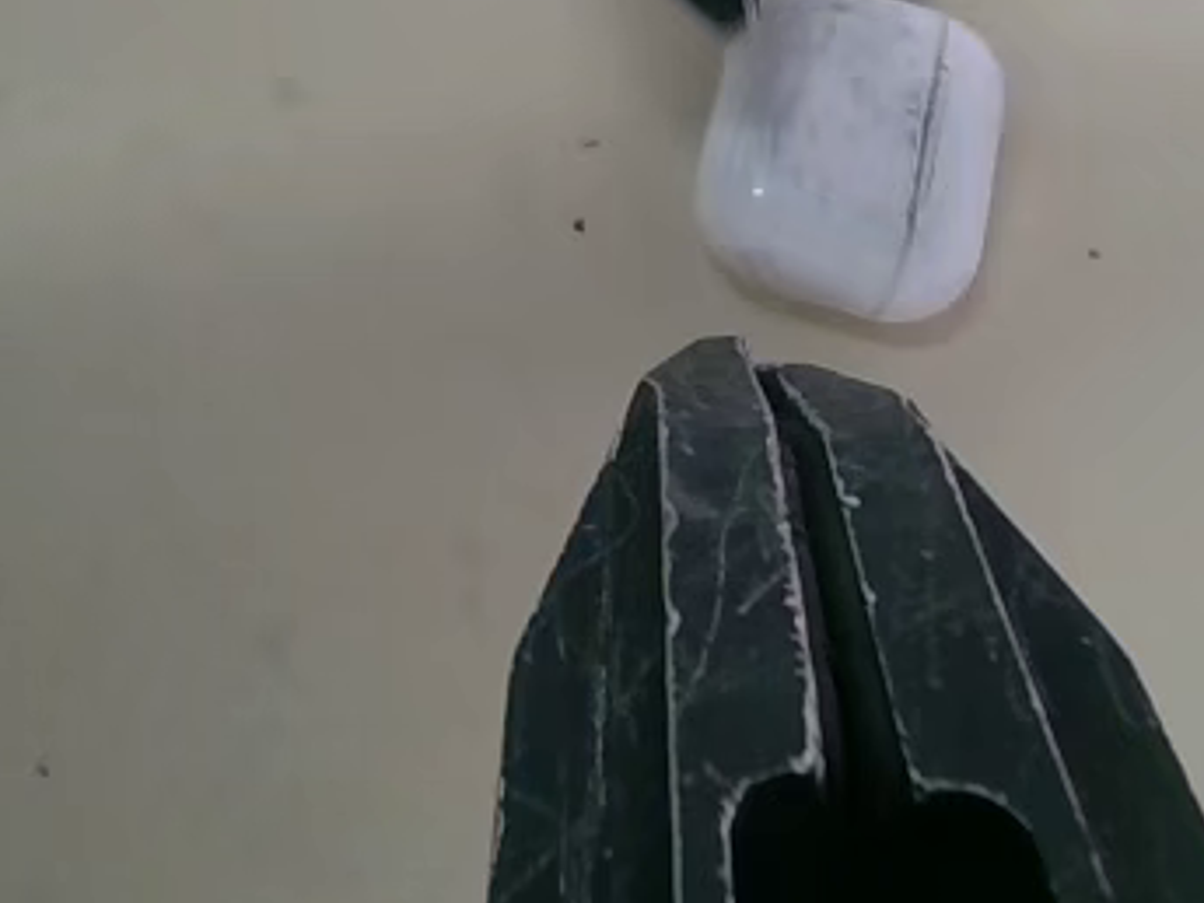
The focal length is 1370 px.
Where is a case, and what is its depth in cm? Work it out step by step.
Pixel: (855, 152)
Opposite edges: (712, 116), (993, 189)
Size in pixels = √((993 - 712)² + (189 - 116)²) = 290 px
Physical size ≈ 4.5 cm
Depth = focal length × physical size / size in pixels = 1370 × 4.5 / 290 = 21.3 cm
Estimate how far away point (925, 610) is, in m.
0.067
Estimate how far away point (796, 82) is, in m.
0.214
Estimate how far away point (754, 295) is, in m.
0.200
